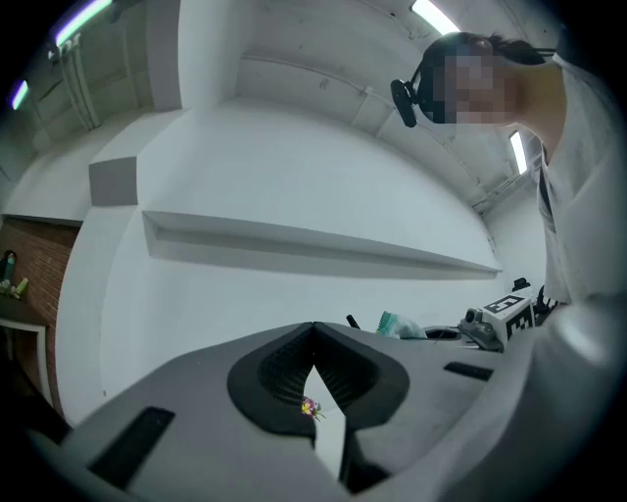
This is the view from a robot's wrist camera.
The estimated depth of the spot at column 403, row 184 from the camera is 118cm.
The spot at column 211, row 183 and the pouch at column 404, row 326 are 84cm apart.
In camera coordinates, the pouch at column 404, row 326 has a depth of 16cm.
